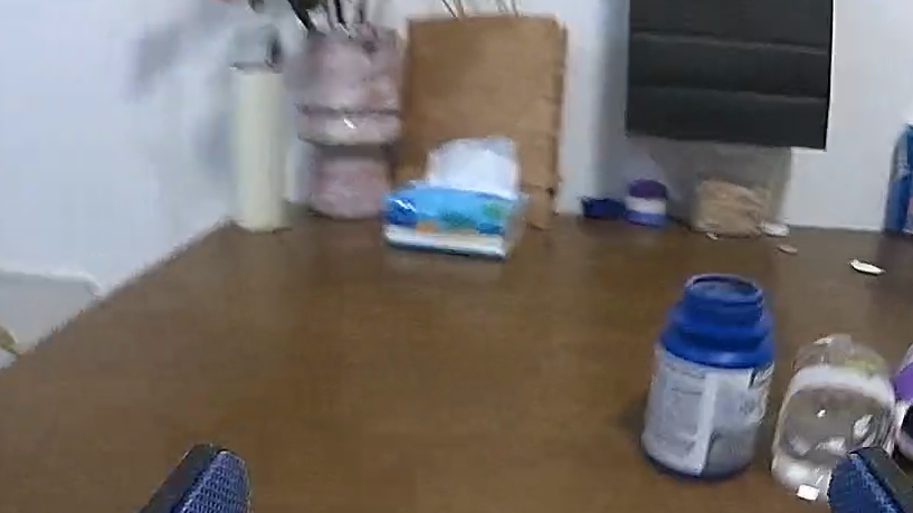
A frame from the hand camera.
**Question:** Would moving the bottle at [835, 414] rightward in the camera view bring it horizontally closer to the flower vase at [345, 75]? Format: JSON
**Answer:** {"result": "no"}

**Question:** If this photo were flipped upside down, would the bottle at [835, 414] appear below the flower vase? Format: JSON
**Answer:** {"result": "no"}

**Question:** Which is nearer to bumping into the bottom border of the picture: the blue cup-like jar or the flower vase? Format: JSON
**Answer:** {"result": "the blue cup-like jar"}

**Question:** Is `depth(the flower vase) - depth(the blue cup-like jar)` positive or negative? Format: JSON
**Answer:** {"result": "positive"}

**Question:** With x increasing rightward, is the step dx from the image centre to the bottle at [835, 414] positive? Format: JSON
**Answer:** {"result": "yes"}

